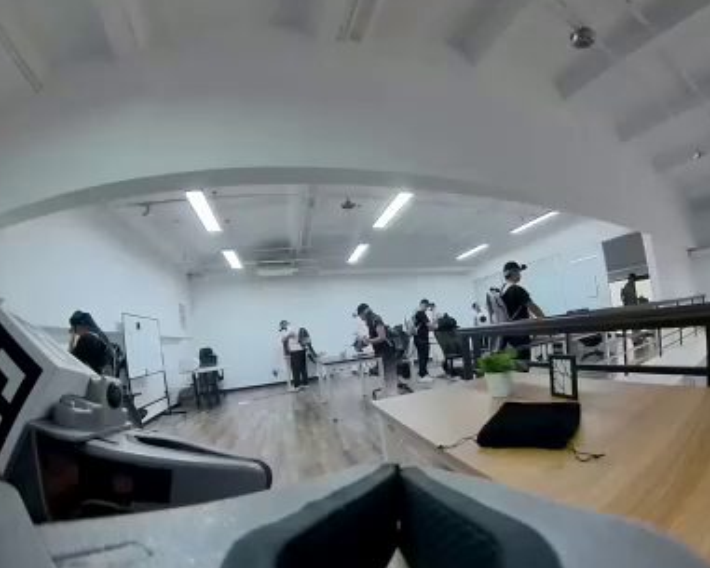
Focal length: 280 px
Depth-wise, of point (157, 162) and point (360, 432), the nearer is point (157, 162).
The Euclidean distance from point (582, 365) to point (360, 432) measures 2.39 m.
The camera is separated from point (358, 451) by 2.29 m.
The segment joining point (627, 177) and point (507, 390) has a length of 4.34 m.
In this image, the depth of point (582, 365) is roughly 1.00 m.
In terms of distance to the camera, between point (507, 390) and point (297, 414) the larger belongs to point (297, 414).
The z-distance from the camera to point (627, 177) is 2.90 m.
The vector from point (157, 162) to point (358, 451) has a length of 2.72 m.
